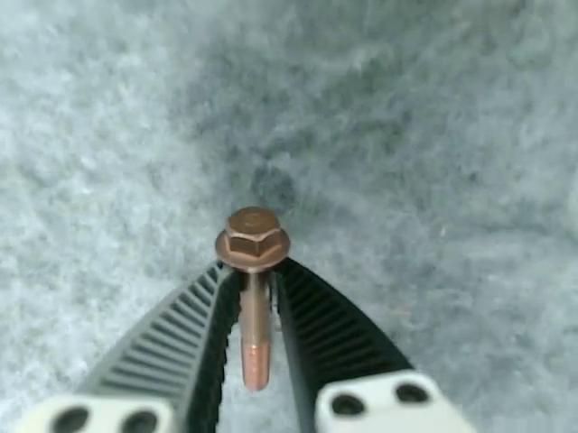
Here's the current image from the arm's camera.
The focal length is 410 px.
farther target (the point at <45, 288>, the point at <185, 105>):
the point at <45, 288>
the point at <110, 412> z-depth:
6.9 cm
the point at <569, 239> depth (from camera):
13.0 cm
